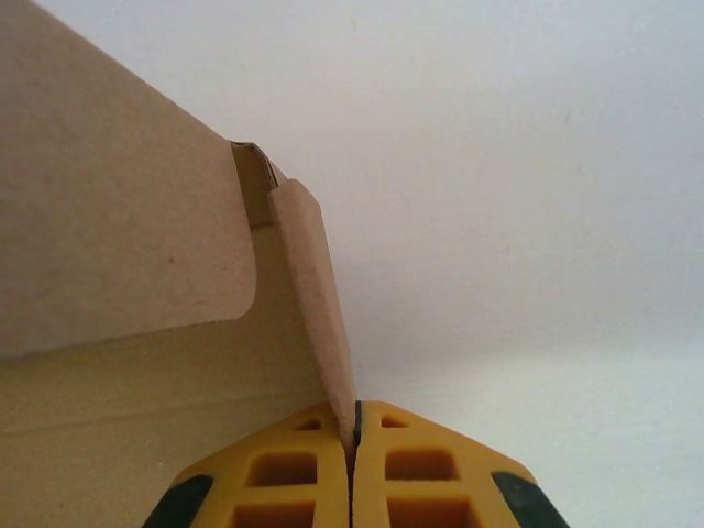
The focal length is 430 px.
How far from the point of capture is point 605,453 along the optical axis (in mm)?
150

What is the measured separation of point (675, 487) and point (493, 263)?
99 millimetres

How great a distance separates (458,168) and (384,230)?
3.7cm

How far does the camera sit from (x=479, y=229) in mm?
161

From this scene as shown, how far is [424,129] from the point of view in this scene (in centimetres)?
16.6

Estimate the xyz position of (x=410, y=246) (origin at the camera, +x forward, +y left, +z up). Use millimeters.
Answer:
(161, -21, 6)

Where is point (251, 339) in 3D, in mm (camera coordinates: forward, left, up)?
(144, 34, -25)

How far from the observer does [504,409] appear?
15.3 cm

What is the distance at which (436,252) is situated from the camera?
0.161 meters

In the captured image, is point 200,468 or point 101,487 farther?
point 101,487

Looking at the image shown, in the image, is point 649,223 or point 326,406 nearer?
point 326,406

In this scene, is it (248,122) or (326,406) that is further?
(248,122)

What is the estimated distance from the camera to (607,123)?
163 mm

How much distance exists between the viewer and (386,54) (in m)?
0.170

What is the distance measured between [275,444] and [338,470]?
0.013 metres

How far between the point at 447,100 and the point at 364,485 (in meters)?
0.146

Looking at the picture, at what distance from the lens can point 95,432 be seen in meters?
0.147
